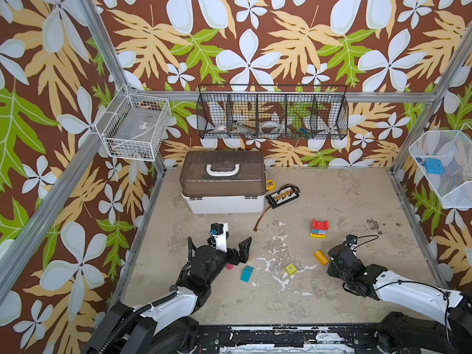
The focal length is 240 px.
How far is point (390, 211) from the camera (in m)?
1.077
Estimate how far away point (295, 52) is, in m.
0.837
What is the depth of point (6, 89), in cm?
51.1
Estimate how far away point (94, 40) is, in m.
0.784
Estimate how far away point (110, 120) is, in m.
0.807
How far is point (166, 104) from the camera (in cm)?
92.3
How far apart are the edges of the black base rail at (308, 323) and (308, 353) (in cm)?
8.2
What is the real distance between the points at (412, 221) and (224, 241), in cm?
83.3
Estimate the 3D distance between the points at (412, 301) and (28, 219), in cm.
87.0
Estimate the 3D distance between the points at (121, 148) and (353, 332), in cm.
94.4
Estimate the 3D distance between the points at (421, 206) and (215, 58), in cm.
103.0
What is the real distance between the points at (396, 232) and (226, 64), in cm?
93.1
